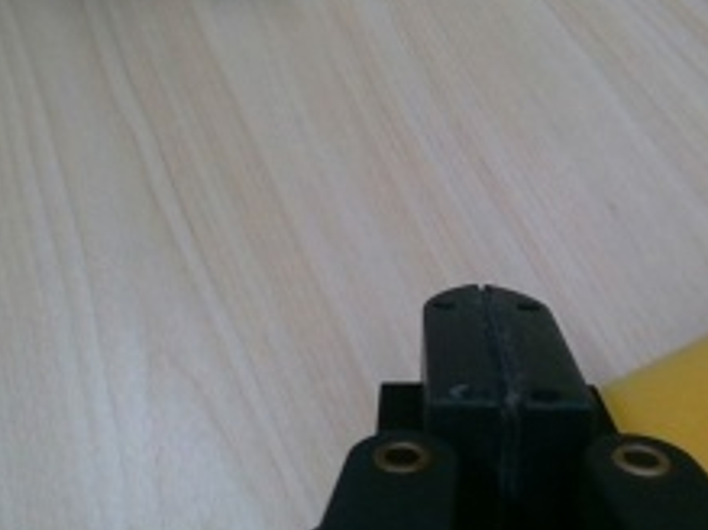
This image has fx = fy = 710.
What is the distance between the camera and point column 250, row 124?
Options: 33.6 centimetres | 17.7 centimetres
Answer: 17.7 centimetres
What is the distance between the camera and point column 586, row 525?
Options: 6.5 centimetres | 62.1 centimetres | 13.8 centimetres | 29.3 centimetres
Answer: 6.5 centimetres
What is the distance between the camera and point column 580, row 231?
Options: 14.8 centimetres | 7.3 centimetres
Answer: 14.8 centimetres
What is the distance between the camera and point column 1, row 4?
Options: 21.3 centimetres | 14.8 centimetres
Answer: 21.3 centimetres
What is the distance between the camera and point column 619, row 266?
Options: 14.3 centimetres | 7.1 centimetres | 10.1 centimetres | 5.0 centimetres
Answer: 14.3 centimetres
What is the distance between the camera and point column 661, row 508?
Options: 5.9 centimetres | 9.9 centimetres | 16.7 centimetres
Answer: 5.9 centimetres
